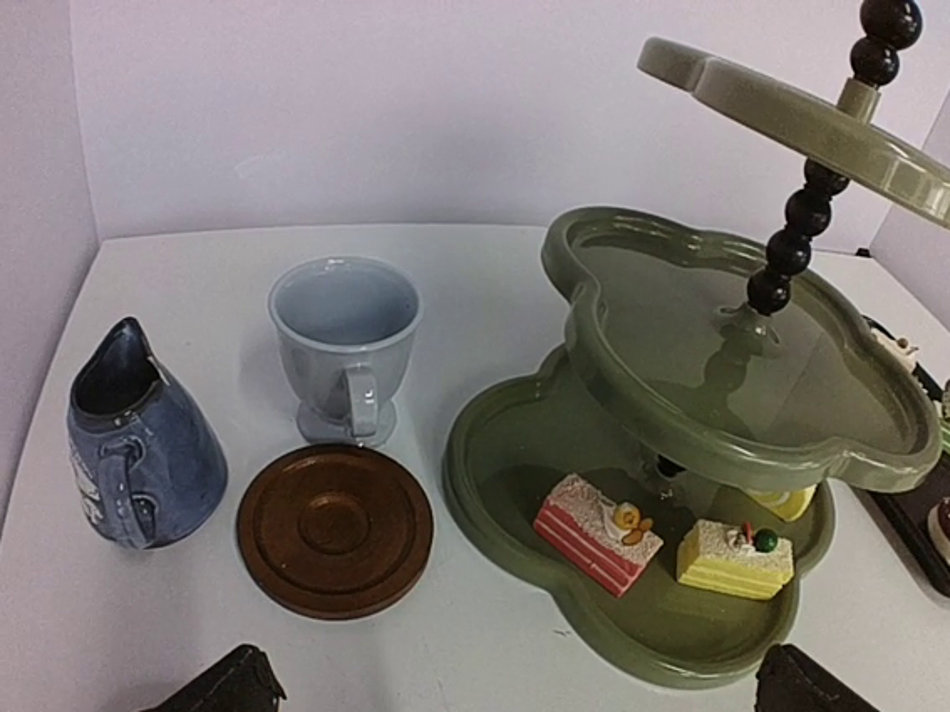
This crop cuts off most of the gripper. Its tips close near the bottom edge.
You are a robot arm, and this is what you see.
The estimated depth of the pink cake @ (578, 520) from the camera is 299 mm.
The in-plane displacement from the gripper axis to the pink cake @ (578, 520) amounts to 31 mm right and 102 mm down.
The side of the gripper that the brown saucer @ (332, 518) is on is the left.
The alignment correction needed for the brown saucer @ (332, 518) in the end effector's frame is 105 mm left and 104 mm down.
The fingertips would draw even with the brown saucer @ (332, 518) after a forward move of 179 mm.
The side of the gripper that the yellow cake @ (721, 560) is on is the right.
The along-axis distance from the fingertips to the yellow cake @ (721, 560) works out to 169 mm.
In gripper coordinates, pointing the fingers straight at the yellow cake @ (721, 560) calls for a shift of 113 mm right and 126 mm down.
